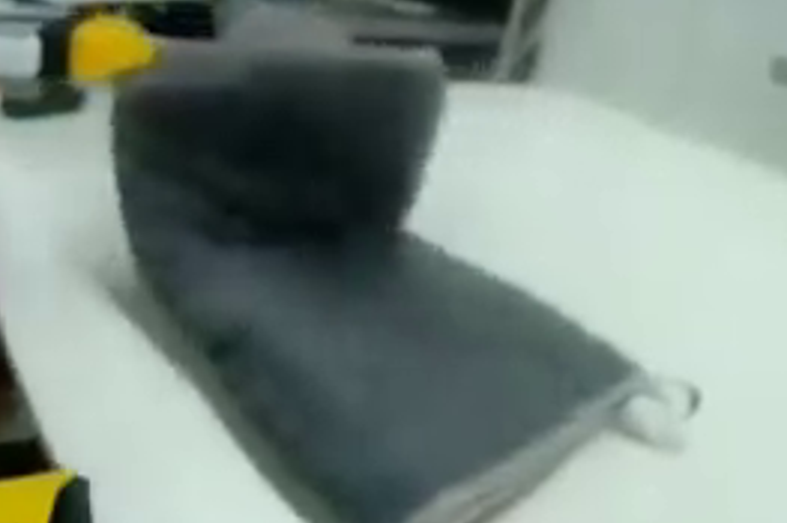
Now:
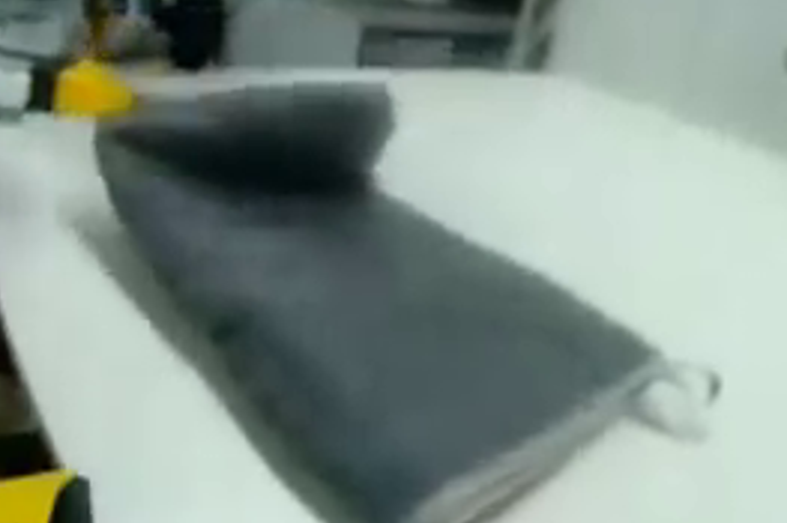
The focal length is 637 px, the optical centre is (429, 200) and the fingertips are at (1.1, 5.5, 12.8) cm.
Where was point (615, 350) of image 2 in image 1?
[597, 364]
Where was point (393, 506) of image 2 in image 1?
[384, 515]
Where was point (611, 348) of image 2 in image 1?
[594, 362]
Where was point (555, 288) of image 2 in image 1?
[538, 303]
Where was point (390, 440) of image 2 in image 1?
[385, 450]
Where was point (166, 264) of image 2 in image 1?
[165, 281]
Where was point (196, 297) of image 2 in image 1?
[194, 315]
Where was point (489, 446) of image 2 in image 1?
[479, 458]
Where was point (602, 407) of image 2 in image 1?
[585, 420]
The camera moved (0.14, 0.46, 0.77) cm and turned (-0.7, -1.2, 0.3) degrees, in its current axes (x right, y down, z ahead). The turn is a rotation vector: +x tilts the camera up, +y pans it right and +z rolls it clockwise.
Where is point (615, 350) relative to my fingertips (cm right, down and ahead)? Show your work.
Same point in image 1: (597, 364)
Lens distortion: small
With the camera's turn undone = (597, 364) rotated by (0.7, 1.2, -0.3) degrees = (612, 356)
Disparity in y = 356 - 350 = 6 px, too small to triangulate
Estimated depth ~ 28.9 cm
Right of the camera ~ 8.9 cm
Down from the camera ~ 7.2 cm
From the fingertips = (right, down, depth) - fingertips = (8.9, 7.2, 28.9) - (1.1, 5.5, 12.8) = (7.8, 1.7, 16.1) cm
Would the fingertips close on that exact spot? no
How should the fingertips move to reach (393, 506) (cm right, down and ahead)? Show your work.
Same point in image 1: (384, 515)
Lens distortion: too large to triangulate
Estimated depth ~ 18.9 cm
Right of the camera ~ -1.2 cm
Down from the camera ~ 9.9 cm
From the fingertips = (right, down, depth) - fingertips = (-1.2, 9.9, 18.9) - (1.1, 5.5, 12.8) = (-2.3, 4.4, 6.1) cm
Would the fingertips close on that exact spot? no
